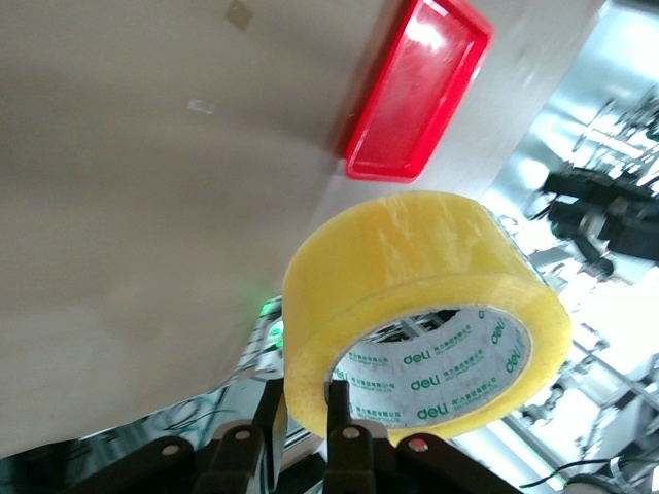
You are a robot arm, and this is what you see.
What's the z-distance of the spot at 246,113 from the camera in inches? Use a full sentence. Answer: The range from the camera to the spot at 246,113 is 21.2 in.
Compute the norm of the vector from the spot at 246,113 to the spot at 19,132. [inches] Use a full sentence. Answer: The estimated distance from the spot at 19,132 to the spot at 246,113 is 10.0 in.
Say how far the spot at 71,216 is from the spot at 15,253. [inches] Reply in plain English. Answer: Straight-line distance, the spot at 71,216 to the spot at 15,253: 2.7 in.
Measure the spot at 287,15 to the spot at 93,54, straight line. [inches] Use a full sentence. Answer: The spot at 93,54 lies at a distance from the spot at 287,15 of about 9.1 in.
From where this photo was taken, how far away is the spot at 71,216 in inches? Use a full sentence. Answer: The depth of the spot at 71,216 is 18.3 in.
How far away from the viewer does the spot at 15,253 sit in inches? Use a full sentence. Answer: The spot at 15,253 has a depth from the camera of 17.6 in.
